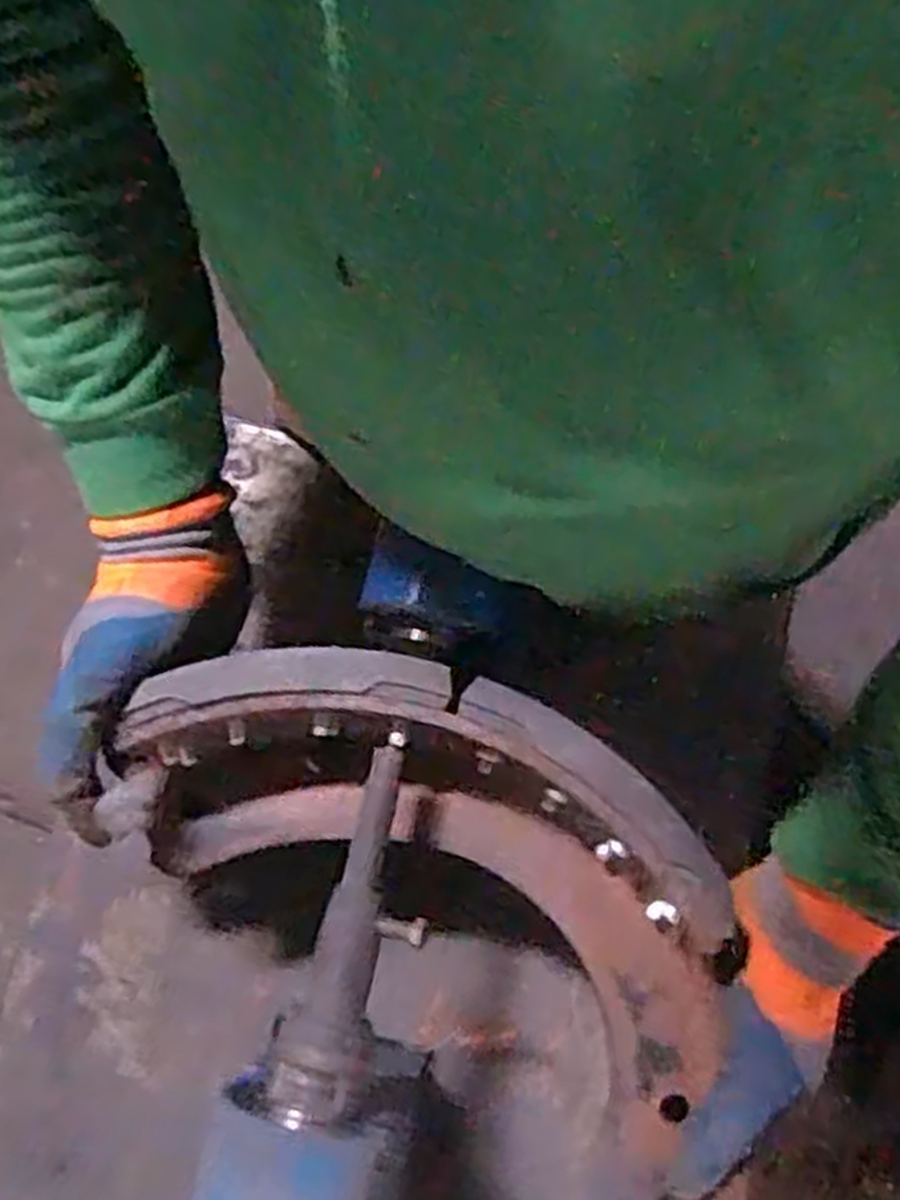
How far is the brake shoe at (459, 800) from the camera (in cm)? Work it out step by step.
Opposite edges: (131, 700), (720, 1063)
Physical span across the line of sight ≈ 31.3 cm
Span in pixels = sqrt((720 - 131)^2 + (1063 - 700)^2) = 692 px
Focal length ≈ 1040 px
Depth = focal length * physical span / span in pixels = 1040 * 31.3 / 692 = 47.0 cm
